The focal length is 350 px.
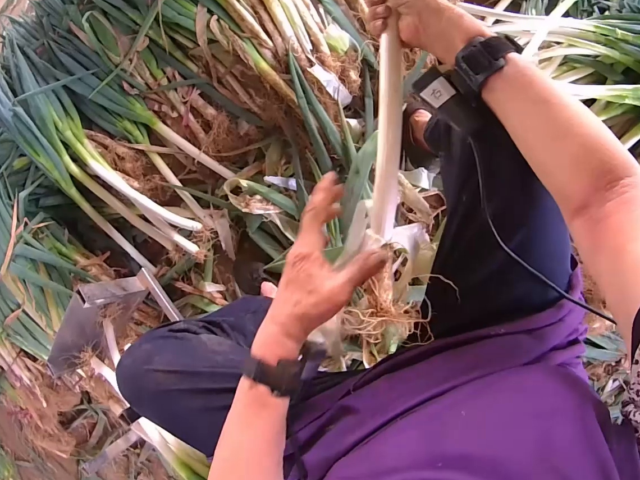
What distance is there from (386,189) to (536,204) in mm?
165

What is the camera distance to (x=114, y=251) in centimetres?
87.8

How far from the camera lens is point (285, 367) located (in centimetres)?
30.4

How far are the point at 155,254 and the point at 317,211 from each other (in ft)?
2.48

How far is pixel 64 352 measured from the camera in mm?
591

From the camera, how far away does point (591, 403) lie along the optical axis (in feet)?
0.51

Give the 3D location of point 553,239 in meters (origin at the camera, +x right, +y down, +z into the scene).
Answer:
(0.251, -0.007, 0.312)

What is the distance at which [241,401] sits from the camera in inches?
11.54

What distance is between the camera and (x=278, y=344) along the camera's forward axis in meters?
0.30

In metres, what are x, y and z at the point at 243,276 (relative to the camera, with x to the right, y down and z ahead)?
(-0.189, 0.087, 0.836)

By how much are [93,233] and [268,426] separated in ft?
2.77

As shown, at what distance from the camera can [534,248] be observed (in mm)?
307

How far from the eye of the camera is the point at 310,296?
0.999ft

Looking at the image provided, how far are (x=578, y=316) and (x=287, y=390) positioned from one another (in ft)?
1.08

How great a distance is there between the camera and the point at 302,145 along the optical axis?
0.76 meters

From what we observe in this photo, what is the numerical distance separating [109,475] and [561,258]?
5.481 feet

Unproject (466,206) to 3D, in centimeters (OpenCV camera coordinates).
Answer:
(15.0, -3.7, 33.3)
